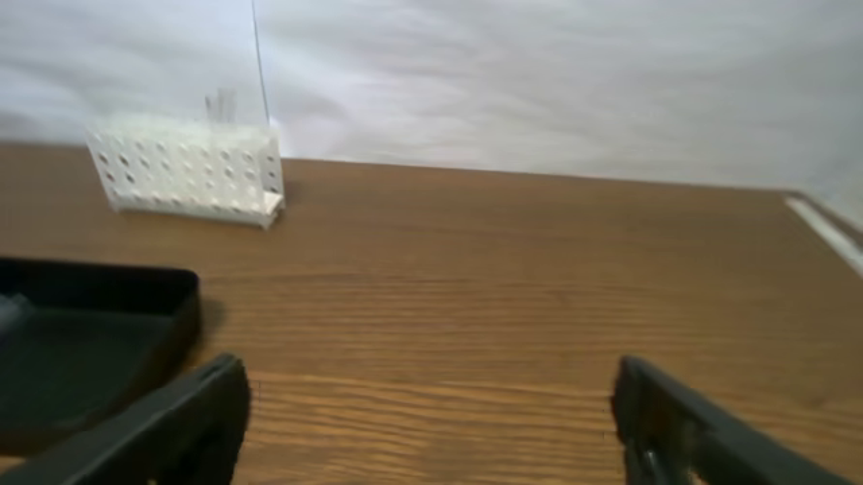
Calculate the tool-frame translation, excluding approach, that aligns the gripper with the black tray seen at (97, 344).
It's 243 mm left and 138 mm down.
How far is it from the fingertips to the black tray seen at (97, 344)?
About 326 mm straight-line.
